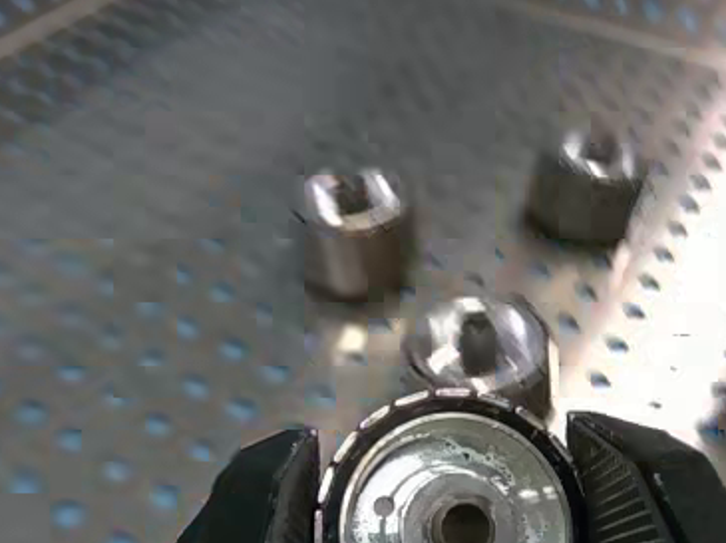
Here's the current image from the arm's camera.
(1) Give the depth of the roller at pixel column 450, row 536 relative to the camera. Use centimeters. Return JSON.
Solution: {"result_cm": 9.1}
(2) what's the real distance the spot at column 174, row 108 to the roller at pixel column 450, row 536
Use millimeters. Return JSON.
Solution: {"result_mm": 235}
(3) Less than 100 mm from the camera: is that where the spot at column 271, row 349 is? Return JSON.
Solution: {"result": false}
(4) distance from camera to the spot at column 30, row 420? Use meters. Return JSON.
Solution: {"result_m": 0.195}
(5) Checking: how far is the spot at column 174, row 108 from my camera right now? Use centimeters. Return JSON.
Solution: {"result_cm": 29.2}
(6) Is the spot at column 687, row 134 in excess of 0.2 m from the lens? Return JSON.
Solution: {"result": true}
